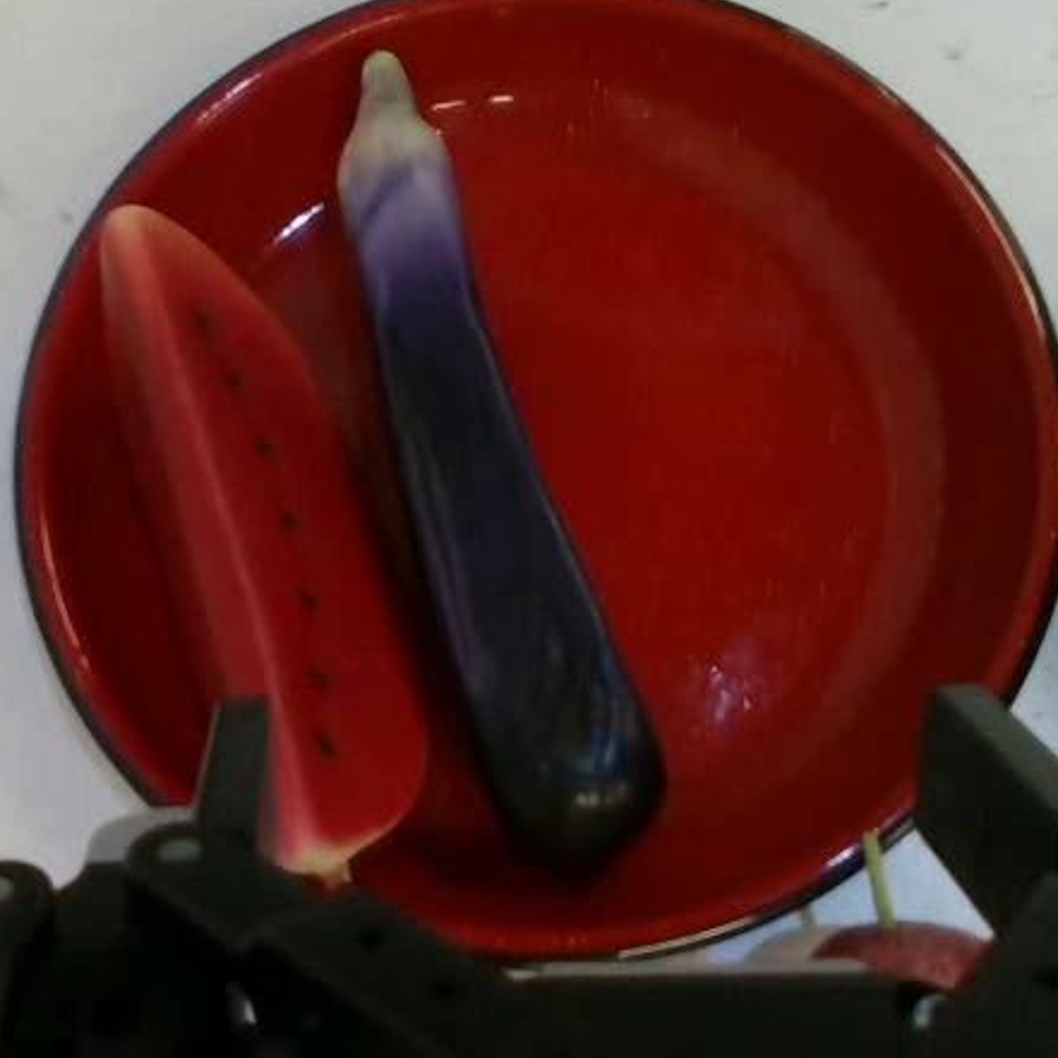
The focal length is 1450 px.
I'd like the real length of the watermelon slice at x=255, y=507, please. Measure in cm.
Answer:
14.9 centimetres
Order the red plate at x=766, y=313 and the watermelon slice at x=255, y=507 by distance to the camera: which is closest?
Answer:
the watermelon slice
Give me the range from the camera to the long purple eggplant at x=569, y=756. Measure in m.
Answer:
0.313 metres
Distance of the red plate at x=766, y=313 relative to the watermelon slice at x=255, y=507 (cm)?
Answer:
15.4 centimetres
